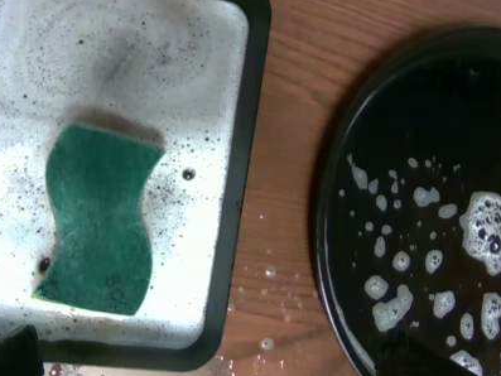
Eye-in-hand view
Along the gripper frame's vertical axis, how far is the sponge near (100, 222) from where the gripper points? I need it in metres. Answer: It's 0.052 metres down.
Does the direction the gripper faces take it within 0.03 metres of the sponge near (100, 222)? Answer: no
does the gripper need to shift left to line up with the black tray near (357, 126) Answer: no
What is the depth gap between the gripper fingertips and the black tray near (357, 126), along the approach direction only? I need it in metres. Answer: 0.257 metres in the pointing direction.
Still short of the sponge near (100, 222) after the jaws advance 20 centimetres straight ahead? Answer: no
